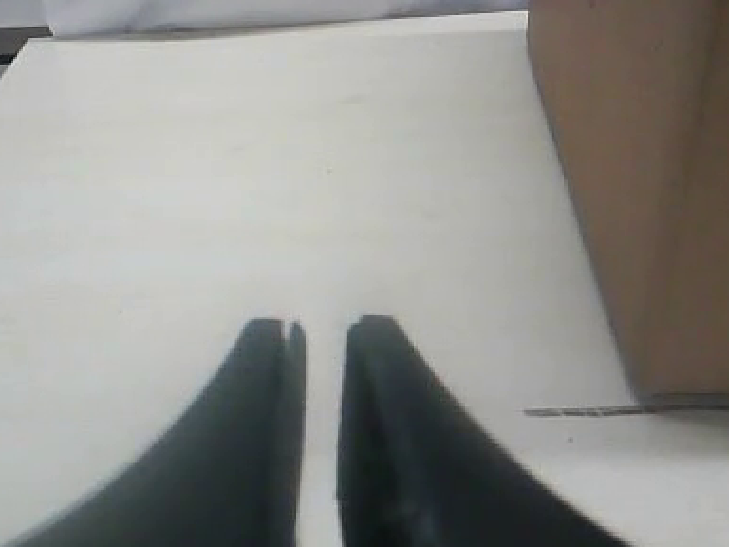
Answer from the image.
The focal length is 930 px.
Query: Let me know the depth of the spot at pixel 183,183.
Result: roughly 0.515 metres
Query: Of the spot at pixel 650,475 and the spot at pixel 101,6, which sits deeper in the scene?
Result: the spot at pixel 101,6
Query: Identify whichever of the spot at pixel 86,158 and the spot at pixel 688,320 lies farther from the camera.
Result: the spot at pixel 86,158
Query: Find the distance between the spot at pixel 652,500 and the camera.
Result: roughly 0.327 metres
